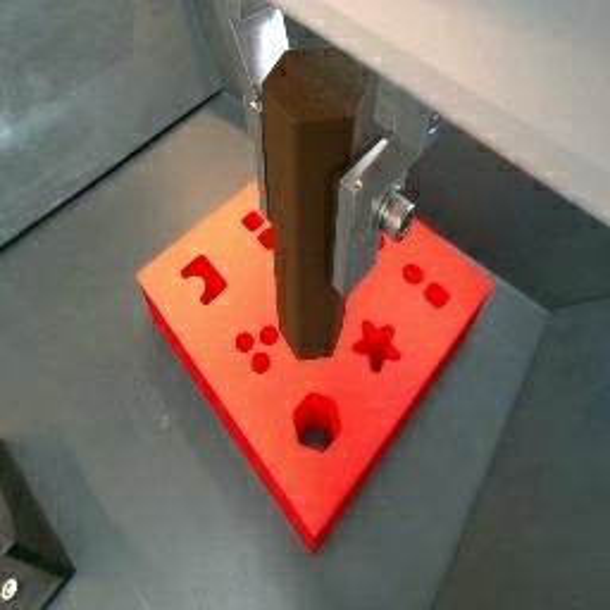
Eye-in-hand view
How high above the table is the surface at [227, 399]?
~0.051 m
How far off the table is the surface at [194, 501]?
~0.000 m
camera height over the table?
~0.308 m
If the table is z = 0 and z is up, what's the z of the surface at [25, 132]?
~0.053 m
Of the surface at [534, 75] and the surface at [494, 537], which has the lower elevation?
the surface at [494, 537]
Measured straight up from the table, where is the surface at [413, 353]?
~0.049 m
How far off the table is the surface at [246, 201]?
~0.050 m
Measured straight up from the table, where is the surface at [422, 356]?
~0.049 m
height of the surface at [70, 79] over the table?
~0.066 m
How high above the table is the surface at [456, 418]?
~0.000 m
